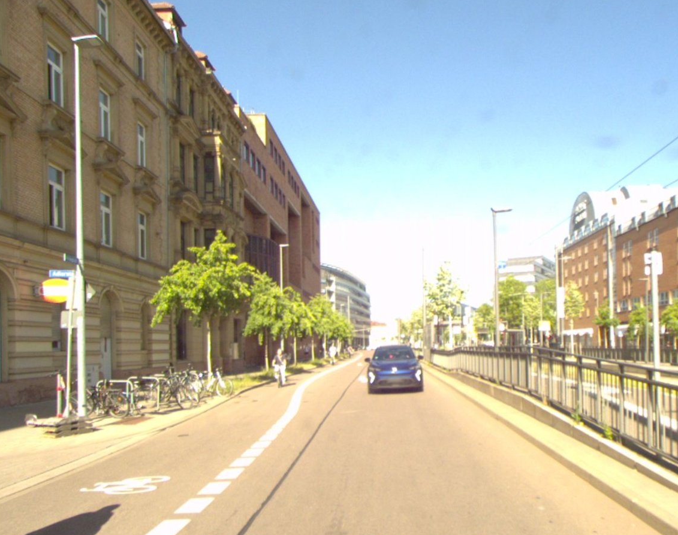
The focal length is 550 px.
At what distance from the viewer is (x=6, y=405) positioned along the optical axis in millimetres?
14936

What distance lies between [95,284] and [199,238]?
11.2 meters

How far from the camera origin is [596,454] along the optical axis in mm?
6192

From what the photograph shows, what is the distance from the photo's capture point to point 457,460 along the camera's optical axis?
7268 mm

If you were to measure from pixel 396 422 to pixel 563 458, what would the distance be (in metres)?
5.15

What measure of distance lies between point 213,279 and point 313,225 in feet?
171

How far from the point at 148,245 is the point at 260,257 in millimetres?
16576

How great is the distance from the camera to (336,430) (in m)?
10.5

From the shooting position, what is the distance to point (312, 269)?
71.4m

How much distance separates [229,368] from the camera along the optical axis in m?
33.4

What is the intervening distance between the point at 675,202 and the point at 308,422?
2666 inches

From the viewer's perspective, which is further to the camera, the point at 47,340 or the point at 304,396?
the point at 304,396

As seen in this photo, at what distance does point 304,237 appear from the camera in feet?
241

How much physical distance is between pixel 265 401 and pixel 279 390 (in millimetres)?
4712

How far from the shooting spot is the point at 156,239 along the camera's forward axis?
83.3ft

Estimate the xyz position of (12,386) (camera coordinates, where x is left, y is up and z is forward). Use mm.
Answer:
(8870, -3342, 15450)

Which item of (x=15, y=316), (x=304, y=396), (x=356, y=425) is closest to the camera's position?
(x=356, y=425)

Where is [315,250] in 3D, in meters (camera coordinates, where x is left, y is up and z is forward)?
(2.81, 1.86, 74.69)

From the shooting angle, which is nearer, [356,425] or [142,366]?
[356,425]

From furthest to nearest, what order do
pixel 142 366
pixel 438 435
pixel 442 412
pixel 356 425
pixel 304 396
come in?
pixel 142 366
pixel 304 396
pixel 442 412
pixel 356 425
pixel 438 435

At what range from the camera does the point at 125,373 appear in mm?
21401

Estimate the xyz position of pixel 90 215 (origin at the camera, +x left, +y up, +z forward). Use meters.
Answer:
(8.50, 1.65, 20.18)

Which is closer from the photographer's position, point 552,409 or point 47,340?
point 552,409
